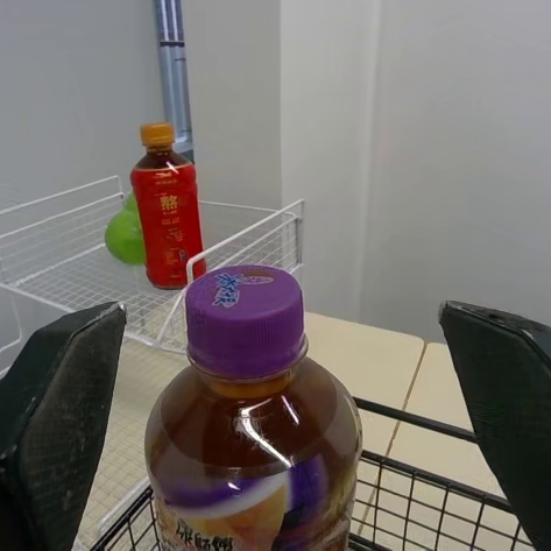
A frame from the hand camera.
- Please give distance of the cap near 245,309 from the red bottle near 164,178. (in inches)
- 10 inches
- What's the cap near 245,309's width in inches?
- 1 inch
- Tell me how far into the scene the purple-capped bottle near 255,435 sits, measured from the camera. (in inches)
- 4 inches
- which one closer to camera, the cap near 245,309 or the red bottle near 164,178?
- the cap
